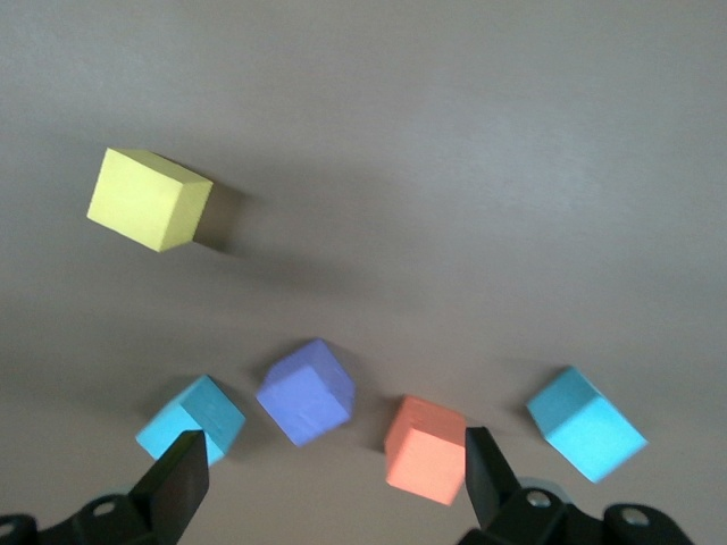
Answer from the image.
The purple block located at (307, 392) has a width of 79 mm.
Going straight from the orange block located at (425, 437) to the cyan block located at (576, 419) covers 128 mm.
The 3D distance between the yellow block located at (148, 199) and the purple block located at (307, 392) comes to 203 mm.
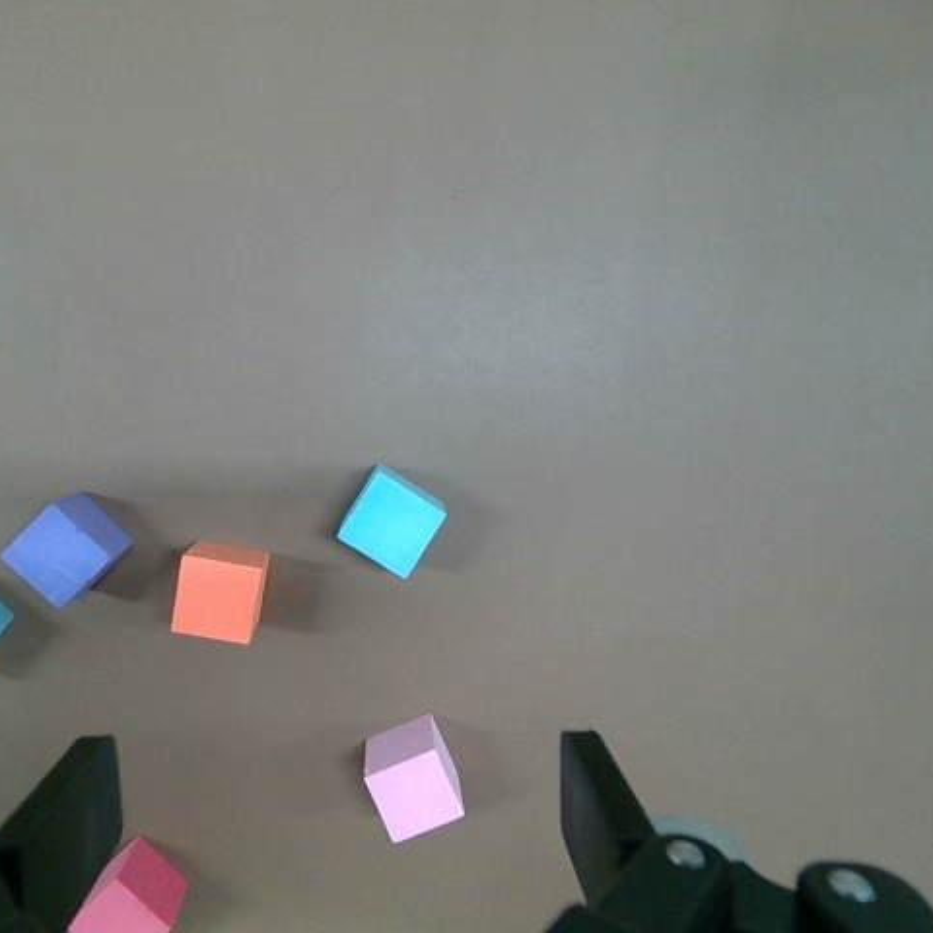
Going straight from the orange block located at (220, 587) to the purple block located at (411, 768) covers 201 mm.
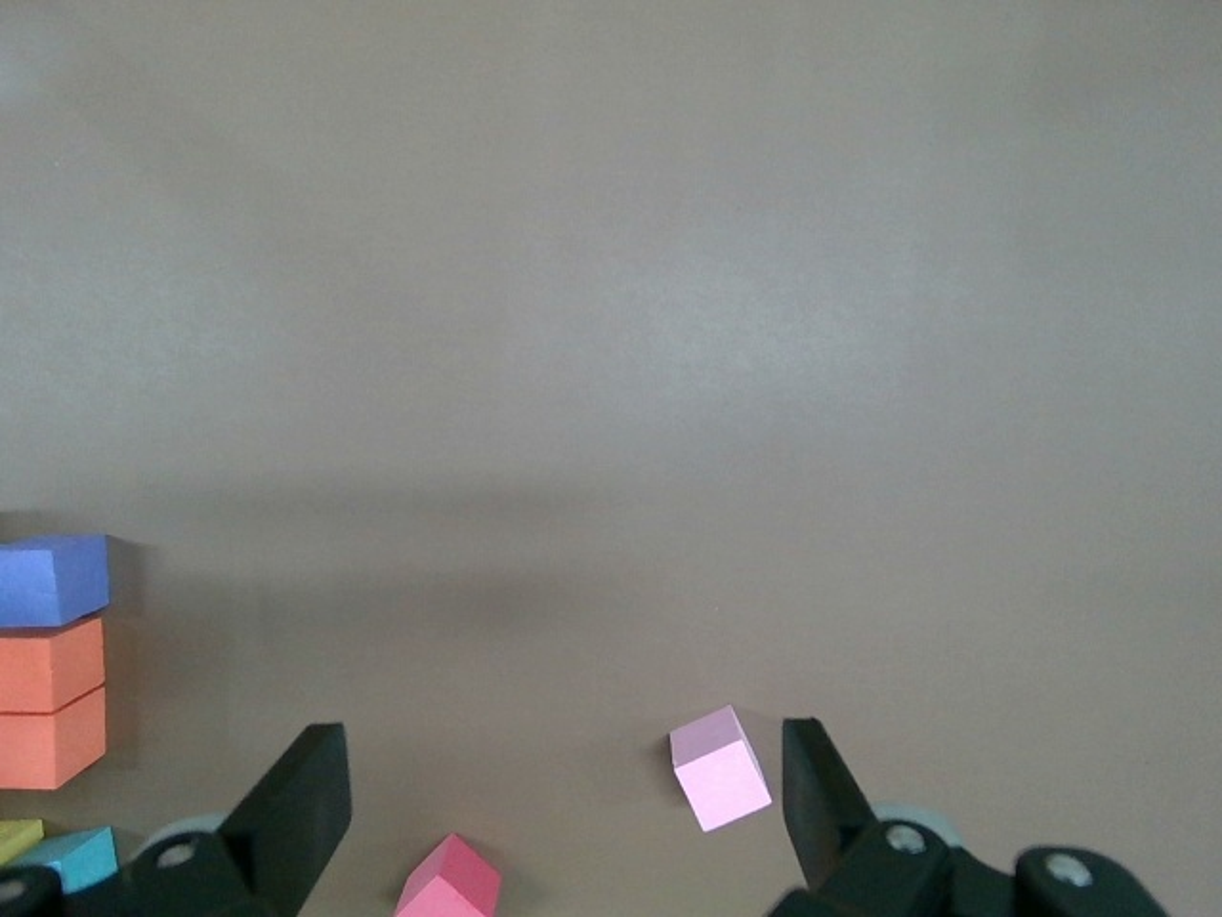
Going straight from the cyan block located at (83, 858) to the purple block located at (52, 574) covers 256 mm.
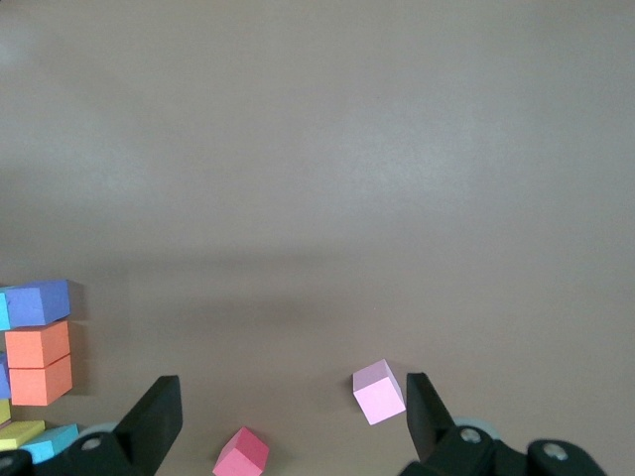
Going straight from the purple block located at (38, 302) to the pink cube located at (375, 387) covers 540 mm.
